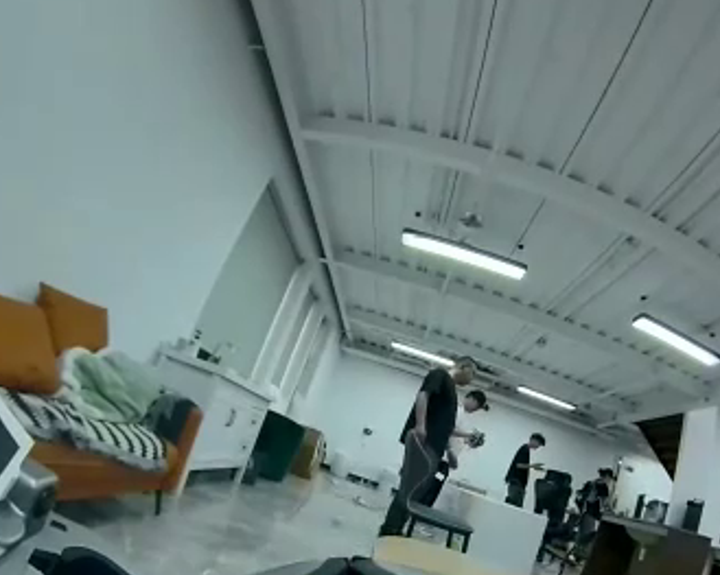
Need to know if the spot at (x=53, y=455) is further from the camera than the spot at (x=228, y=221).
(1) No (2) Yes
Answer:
(1) No
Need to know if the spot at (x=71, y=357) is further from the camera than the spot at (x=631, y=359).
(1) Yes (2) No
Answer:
(2) No
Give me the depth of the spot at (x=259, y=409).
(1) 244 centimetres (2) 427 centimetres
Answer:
(1) 244 centimetres
